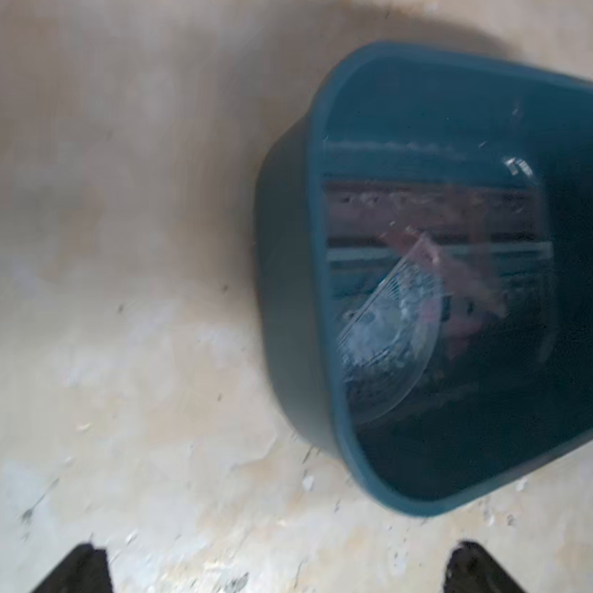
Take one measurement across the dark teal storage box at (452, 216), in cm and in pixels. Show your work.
Physical span ≈ 16.4 cm
Edges: (438, 51), (478, 496)
Span in the image = √((478 - 438)² + (496 - 51)²) = 447 px
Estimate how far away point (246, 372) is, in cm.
21.1
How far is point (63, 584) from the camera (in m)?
0.079
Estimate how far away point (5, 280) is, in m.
0.165
